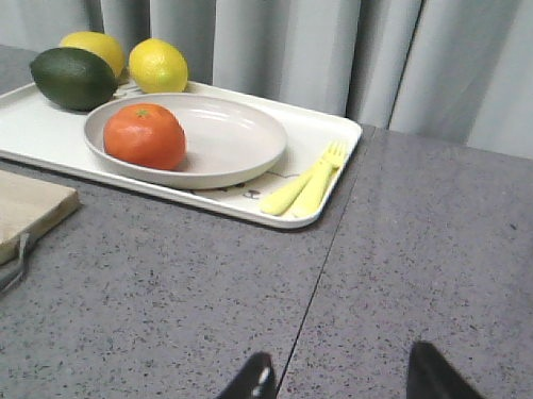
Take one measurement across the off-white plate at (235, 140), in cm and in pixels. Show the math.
Actual size ≈ 19.3 cm
Opposite edges: (86, 140), (285, 140)
Size in the image = 285 - 86 = 199 px
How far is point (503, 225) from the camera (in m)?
0.529
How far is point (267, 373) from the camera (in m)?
0.100
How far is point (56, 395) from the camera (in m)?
0.295
